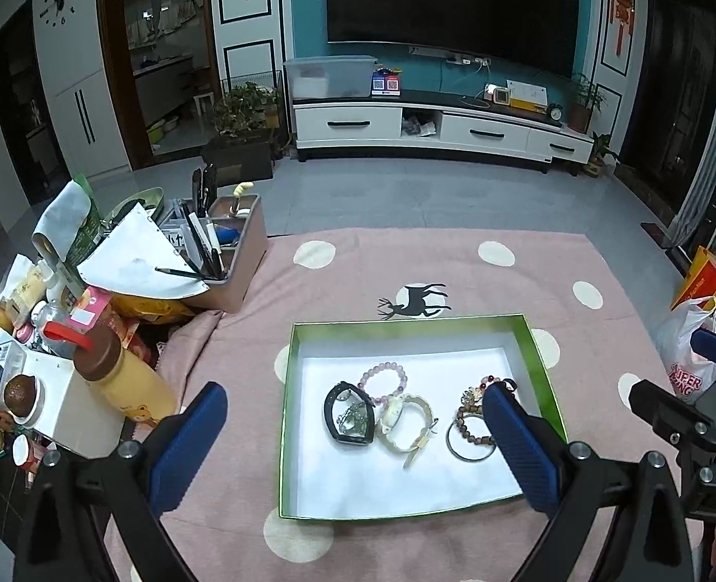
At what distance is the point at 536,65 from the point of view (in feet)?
4.75

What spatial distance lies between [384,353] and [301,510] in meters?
0.21

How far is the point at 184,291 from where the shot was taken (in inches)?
14.33

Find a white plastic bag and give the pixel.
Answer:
(688, 359)

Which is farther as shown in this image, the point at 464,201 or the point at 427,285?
the point at 464,201

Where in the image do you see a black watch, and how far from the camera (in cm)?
(348, 420), 33.7 cm

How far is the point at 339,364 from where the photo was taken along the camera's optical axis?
0.39 metres

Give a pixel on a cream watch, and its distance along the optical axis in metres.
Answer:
(404, 422), 0.335 metres

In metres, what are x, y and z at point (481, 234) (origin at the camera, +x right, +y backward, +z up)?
(0.241, -0.574, 0.109)

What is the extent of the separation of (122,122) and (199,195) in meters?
2.29

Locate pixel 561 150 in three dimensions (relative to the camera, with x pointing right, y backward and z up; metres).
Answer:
(1.411, -1.685, 0.971)

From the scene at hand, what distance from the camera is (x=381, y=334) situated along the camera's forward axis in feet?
1.18

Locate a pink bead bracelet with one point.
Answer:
(385, 380)

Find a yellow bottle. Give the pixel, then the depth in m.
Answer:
[124, 374], 0.254 m

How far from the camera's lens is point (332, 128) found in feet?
5.32

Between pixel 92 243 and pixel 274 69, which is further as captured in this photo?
pixel 274 69

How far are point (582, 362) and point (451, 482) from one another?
0.27 meters

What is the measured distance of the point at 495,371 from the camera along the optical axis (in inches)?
14.78

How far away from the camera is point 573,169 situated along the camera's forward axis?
1.86m

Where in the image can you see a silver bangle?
(471, 443)

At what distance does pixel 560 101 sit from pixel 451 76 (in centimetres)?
87.9

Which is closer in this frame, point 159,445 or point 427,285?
point 159,445

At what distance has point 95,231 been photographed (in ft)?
1.31
